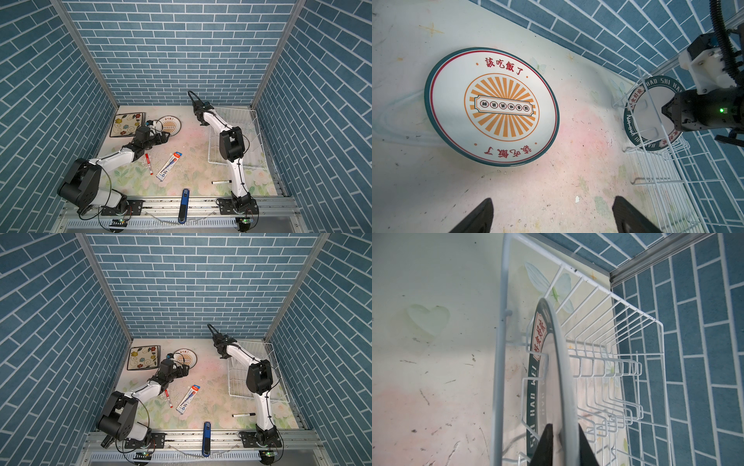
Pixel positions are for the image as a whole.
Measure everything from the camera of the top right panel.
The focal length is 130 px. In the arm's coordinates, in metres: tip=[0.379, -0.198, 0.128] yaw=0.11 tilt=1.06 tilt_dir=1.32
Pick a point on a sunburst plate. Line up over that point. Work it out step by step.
Sunburst plate: pixel (492, 106)
Where the gripper would land: (506, 203)
Gap right in the image ≈ -0.045 m
Gap up in the image ≈ 0.135 m
Image right, in the arm's axes = (cos(yaw), sin(yaw)) = (cos(0.11), sin(0.11)) = (0.994, 0.110)
Image up, in the arm's axes = (-sin(yaw), cos(yaw)) = (-0.110, 0.994)
Move = gap right · image right + gap up · image up = -0.045 · (0.994, 0.110) + 0.135 · (-0.110, 0.994) = (-0.060, 0.129) m
New position = tip + move = (0.379, -0.198) + (-0.060, 0.129) = (0.319, -0.069) m
Length of the move = √((-0.060)² + 0.129²) = 0.142 m
Already lined up (within 0.02 m)? 0.142 ≥ 0.02, so no
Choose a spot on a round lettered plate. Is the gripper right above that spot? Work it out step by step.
Round lettered plate: pixel (643, 119)
Where the gripper would land: (506, 203)
Gap right in the image ≈ 0.332 m
Gap up in the image ≈ 0.193 m
Image right, in the arm's axes = (cos(yaw), sin(yaw)) = (cos(0.11), sin(0.11)) = (0.994, 0.110)
Image up, in the arm's axes = (-sin(yaw), cos(yaw)) = (-0.110, 0.994)
Move = gap right · image right + gap up · image up = 0.332 · (0.994, 0.110) + 0.193 · (-0.110, 0.994) = (0.309, 0.228) m
New position = tip + move = (0.379, -0.198) + (0.309, 0.228) = (0.688, 0.030) m
Length of the move = √(0.309² + 0.228²) = 0.384 m
Lined up (within 0.02 m)? 0.384 ≥ 0.02, so no
